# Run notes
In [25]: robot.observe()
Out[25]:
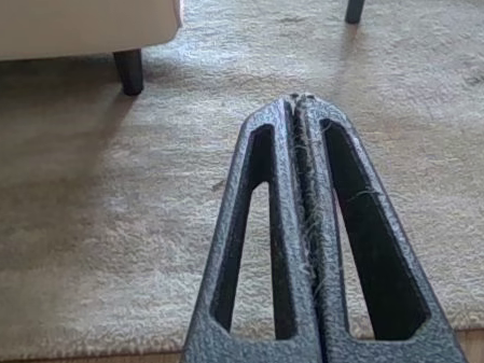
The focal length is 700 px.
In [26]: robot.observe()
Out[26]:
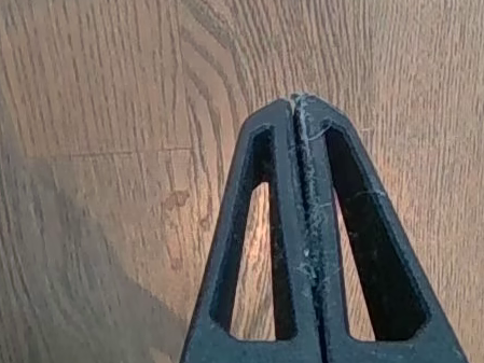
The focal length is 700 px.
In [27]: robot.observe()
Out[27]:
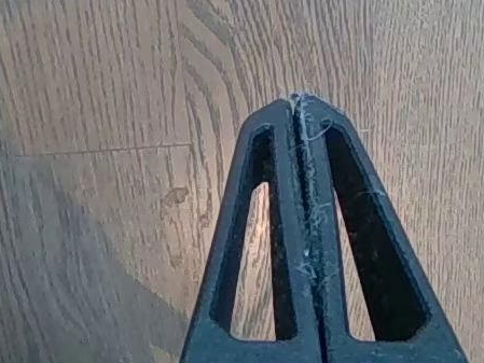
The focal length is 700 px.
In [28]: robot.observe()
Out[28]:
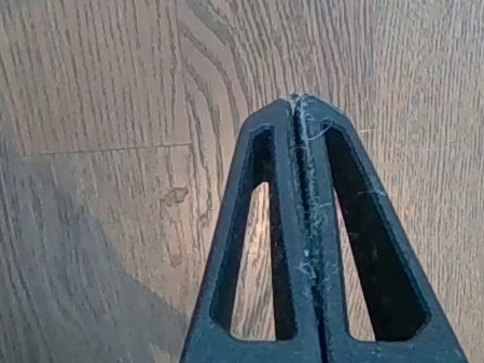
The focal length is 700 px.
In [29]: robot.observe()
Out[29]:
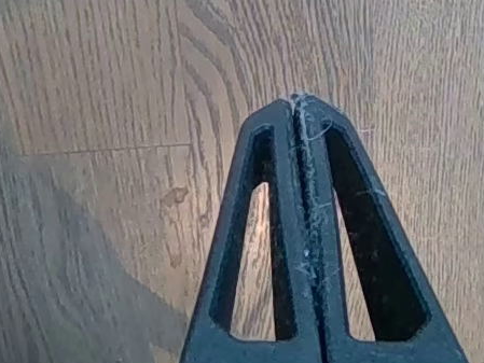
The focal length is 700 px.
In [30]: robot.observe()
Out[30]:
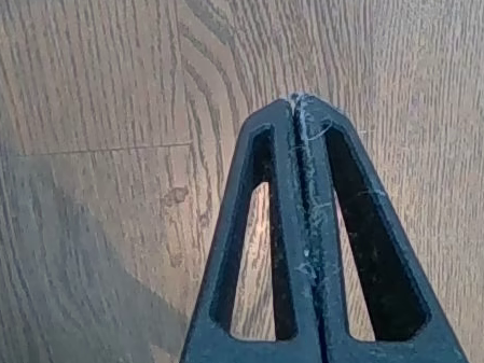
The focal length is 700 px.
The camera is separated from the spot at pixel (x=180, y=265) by 0.524 m.
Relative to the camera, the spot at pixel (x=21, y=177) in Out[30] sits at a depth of 0.493 m.
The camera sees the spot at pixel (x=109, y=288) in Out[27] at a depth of 0.533 m.
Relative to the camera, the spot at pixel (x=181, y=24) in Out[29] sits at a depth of 0.443 m.
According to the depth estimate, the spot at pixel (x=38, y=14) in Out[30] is 0.442 m from the camera.
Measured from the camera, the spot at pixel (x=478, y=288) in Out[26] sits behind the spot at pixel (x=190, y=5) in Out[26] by 0.082 m.
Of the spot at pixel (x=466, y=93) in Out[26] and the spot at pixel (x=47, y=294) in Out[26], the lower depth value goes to the spot at pixel (x=466, y=93) in Out[26].
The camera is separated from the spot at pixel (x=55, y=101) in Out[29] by 0.468 m.
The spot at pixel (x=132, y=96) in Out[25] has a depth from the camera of 1.098 m.
